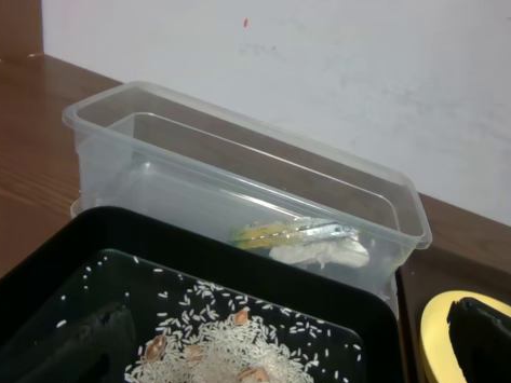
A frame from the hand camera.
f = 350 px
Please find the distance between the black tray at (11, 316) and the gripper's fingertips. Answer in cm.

21.2 centimetres away.

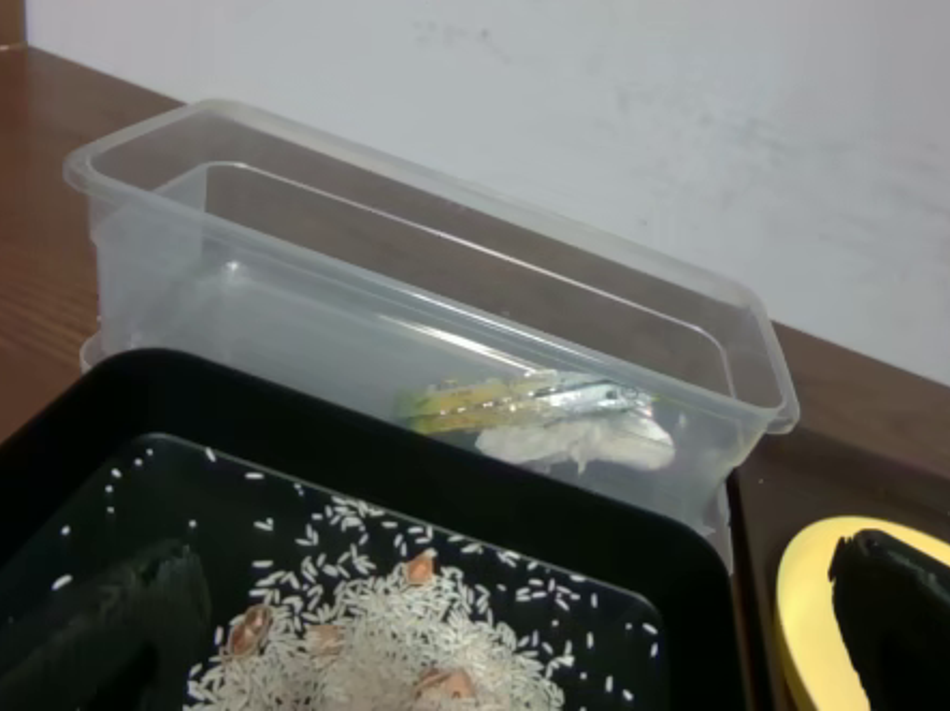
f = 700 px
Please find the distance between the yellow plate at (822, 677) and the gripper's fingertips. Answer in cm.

27.0 centimetres away.

